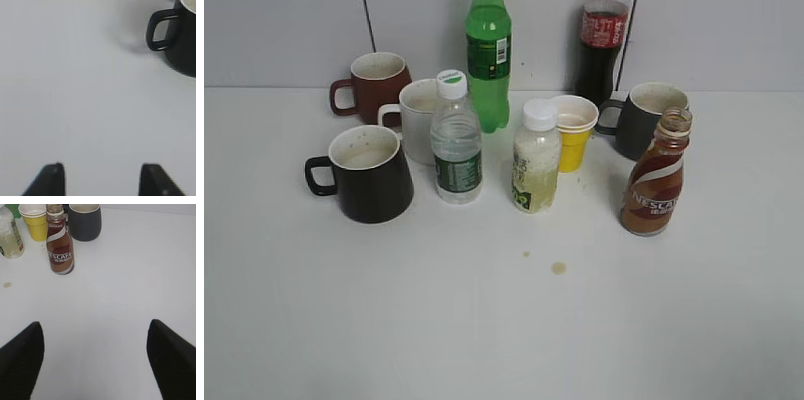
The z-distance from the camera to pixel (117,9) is 57.3 centimetres.
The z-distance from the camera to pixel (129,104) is 45.7 centimetres.
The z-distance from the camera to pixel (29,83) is 47.3 centimetres.
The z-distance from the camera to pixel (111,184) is 39.0 centimetres.
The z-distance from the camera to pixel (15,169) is 39.7 centimetres.
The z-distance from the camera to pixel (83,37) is 53.1 centimetres.
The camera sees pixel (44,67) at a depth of 49.2 centimetres.
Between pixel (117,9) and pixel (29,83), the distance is 18.3 centimetres.
